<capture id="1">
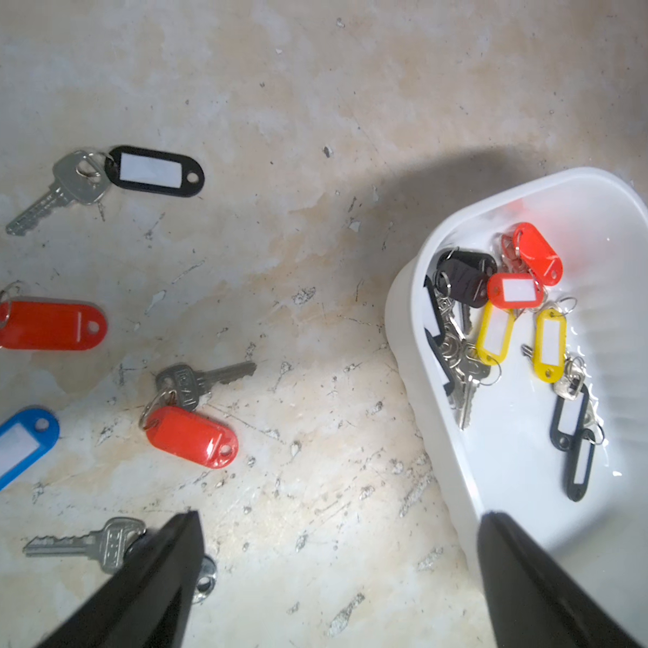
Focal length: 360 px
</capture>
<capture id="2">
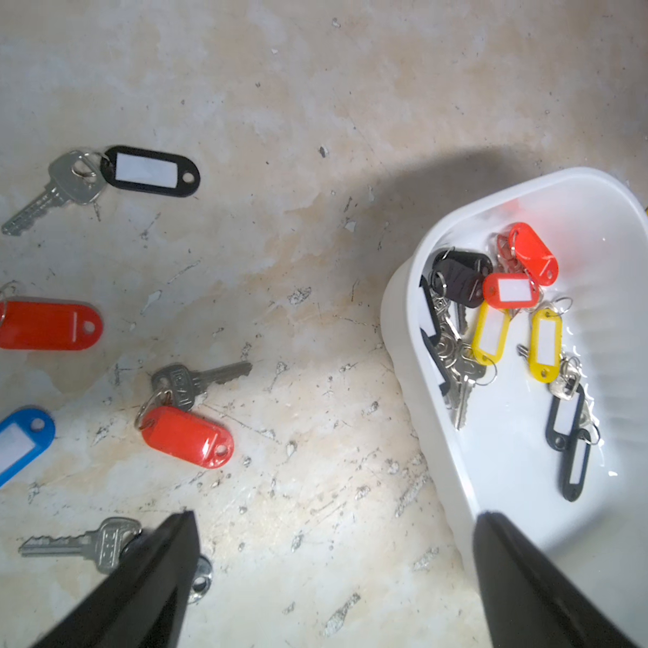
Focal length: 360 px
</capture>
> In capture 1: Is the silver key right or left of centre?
left
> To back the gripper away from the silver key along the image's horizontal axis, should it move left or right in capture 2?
right
